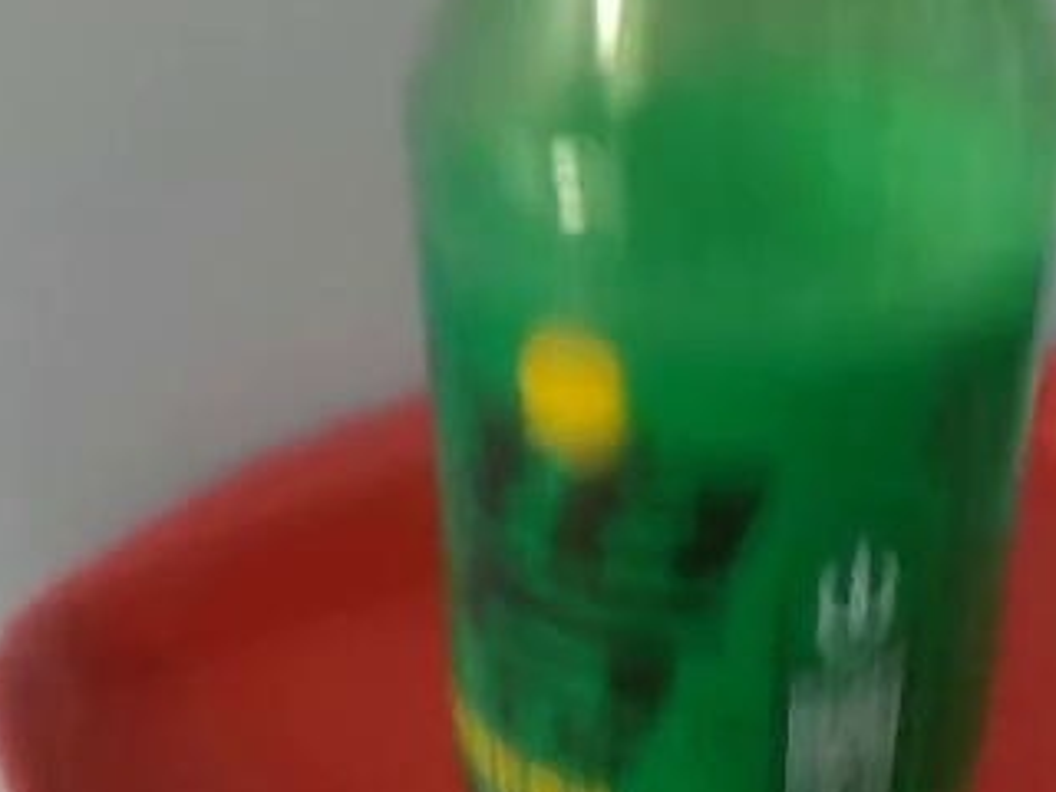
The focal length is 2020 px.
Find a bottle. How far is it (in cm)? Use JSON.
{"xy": [740, 113], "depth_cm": 16.9}
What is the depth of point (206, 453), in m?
0.414
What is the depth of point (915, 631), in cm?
19.3
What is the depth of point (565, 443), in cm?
18.3
